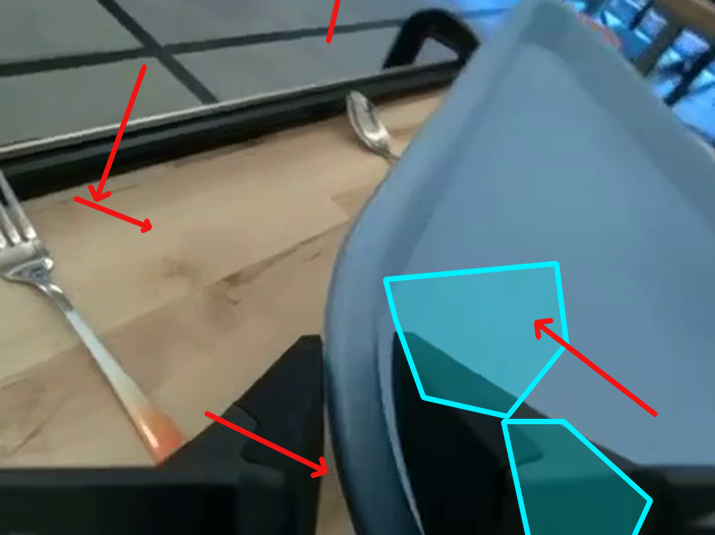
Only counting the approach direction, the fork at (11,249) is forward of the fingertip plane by 6.4 inches.
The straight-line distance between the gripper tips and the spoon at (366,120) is 14.3 inches.
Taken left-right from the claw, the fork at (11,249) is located 6.2 inches to the left.
